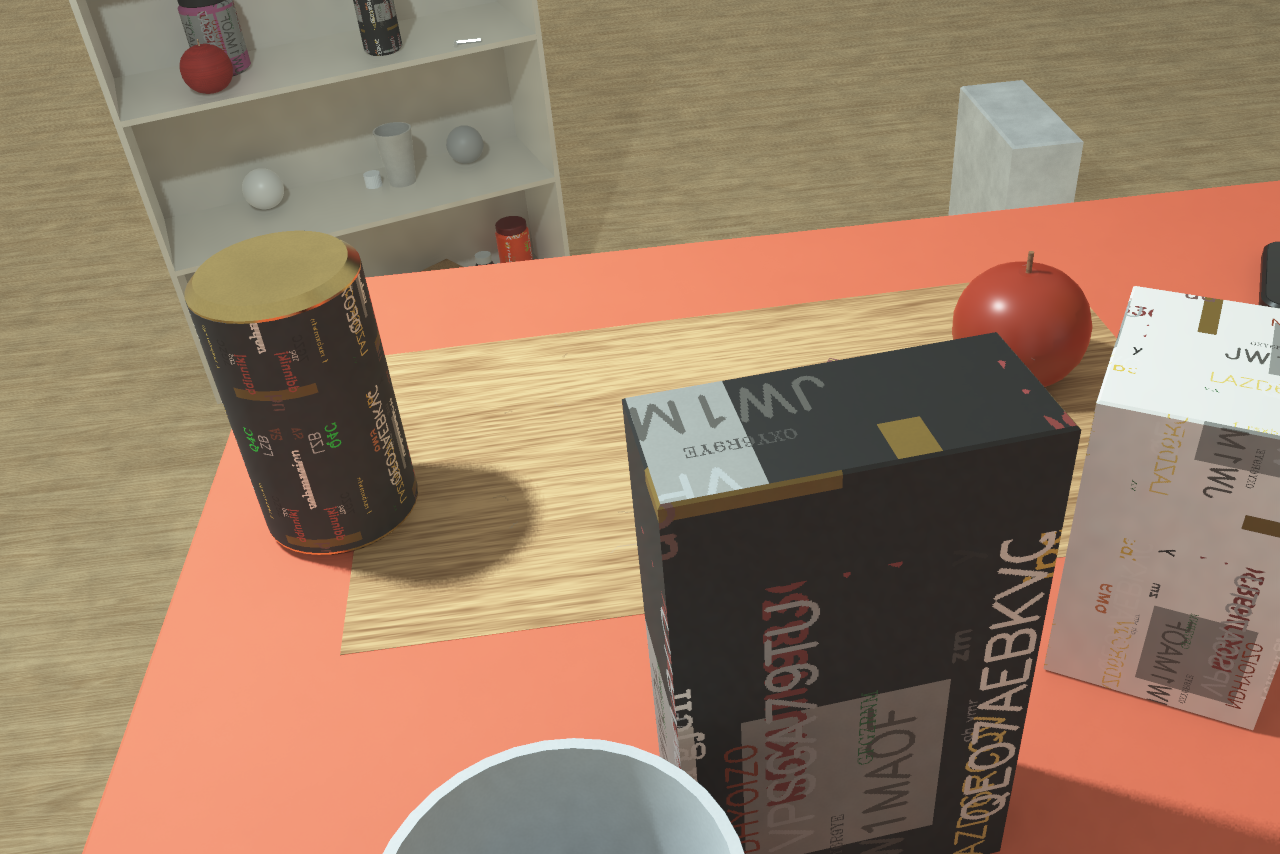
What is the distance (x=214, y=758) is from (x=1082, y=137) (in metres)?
2.622

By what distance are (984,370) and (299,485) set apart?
11.25 inches

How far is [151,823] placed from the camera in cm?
38.1

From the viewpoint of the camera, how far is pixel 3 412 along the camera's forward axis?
2042mm

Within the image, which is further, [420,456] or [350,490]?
[420,456]

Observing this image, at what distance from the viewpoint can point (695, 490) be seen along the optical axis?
0.802 feet

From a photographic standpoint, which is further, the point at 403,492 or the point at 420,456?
the point at 420,456

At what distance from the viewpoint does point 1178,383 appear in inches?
13.27

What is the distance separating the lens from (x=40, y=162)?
2.989 meters

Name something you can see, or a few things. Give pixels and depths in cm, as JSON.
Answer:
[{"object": "can", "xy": [306, 388], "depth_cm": 42.8}]

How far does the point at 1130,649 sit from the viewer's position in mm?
380

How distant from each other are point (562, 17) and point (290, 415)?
3.459 metres

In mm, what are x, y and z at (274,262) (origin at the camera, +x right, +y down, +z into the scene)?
(-139, -63, 434)

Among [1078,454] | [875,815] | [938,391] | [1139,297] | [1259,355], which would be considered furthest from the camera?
[1078,454]

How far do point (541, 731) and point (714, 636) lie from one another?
0.501 feet

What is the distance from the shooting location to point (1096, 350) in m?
0.558

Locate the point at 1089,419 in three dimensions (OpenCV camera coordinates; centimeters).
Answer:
(20.3, -0.3, 51.5)

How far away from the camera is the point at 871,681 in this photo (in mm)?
289
